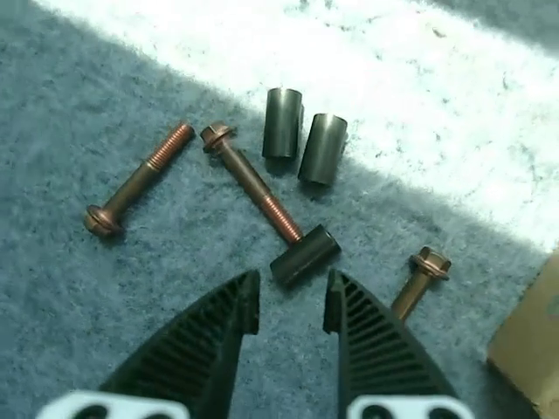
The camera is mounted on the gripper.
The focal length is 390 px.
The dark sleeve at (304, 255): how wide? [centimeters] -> ~1.8 centimeters
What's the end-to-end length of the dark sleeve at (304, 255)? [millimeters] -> ~36 millimeters
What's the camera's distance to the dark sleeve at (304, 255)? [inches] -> ~7.6 inches
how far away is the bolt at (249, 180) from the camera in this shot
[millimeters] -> ~202 millimeters
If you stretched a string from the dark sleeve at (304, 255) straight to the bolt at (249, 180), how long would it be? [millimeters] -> ~48 millimeters
